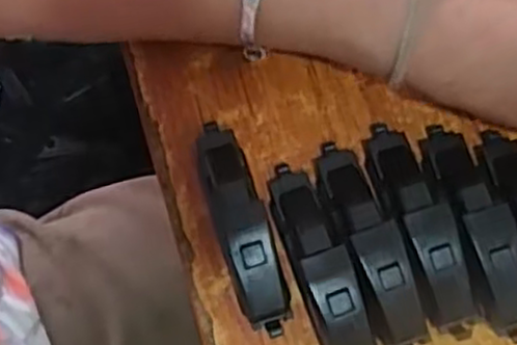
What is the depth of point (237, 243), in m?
0.27
